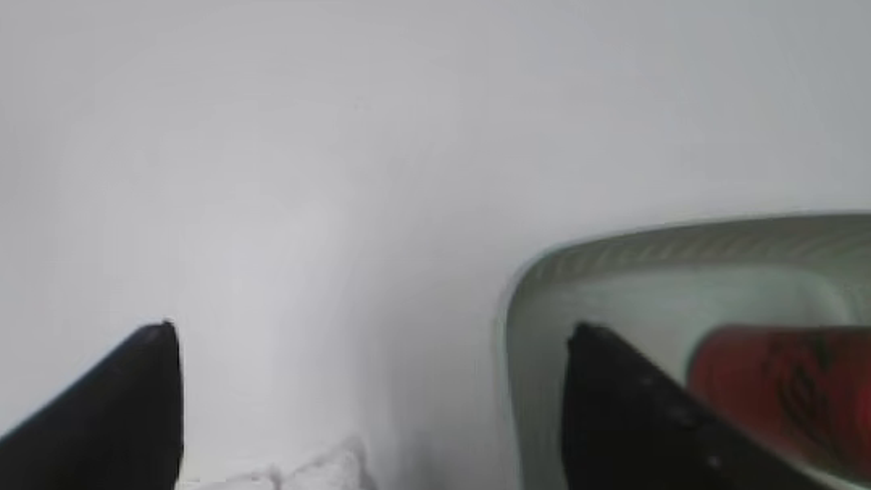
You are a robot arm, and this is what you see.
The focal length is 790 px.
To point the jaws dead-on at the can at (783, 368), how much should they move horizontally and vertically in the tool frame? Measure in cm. right by 17.0 cm / down by 11.6 cm
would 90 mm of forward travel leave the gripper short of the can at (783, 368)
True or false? true
